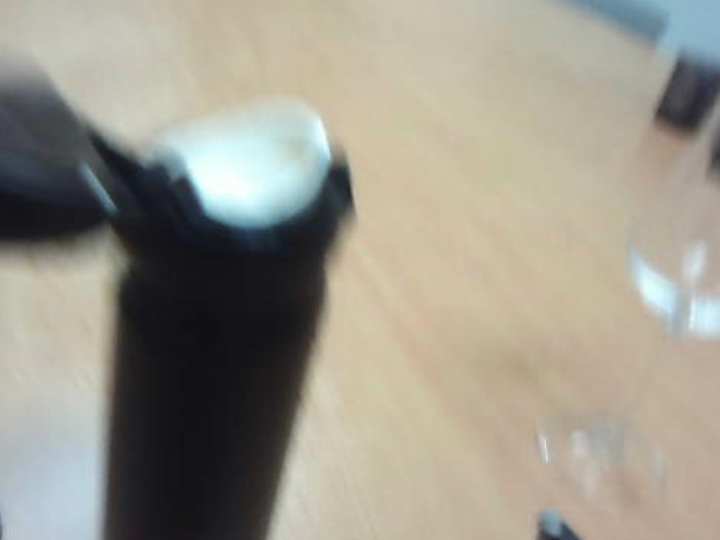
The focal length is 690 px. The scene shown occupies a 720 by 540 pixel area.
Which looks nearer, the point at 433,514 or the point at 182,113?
the point at 433,514

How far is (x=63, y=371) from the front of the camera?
410 mm

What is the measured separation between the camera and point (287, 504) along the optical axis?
358 mm

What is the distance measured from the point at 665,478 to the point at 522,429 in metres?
0.09

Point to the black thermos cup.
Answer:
(221, 397)

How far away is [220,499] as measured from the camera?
22.3 centimetres

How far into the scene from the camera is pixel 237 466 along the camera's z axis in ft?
0.71

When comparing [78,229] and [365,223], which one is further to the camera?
[365,223]

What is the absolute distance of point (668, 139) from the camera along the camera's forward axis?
989 millimetres

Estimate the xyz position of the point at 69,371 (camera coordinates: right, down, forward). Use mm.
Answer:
(-174, 61, 411)

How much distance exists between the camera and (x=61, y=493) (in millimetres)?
338

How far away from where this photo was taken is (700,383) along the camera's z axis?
1.672 ft

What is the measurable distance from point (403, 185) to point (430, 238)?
4.27 inches

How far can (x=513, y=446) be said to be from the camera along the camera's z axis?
16.62 inches

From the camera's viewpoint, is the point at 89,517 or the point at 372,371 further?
the point at 372,371

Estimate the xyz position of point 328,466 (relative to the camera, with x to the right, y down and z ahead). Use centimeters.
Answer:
(-1.7, 10.8, 38.4)

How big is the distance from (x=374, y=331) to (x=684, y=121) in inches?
28.81

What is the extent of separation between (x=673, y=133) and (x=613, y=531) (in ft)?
2.56
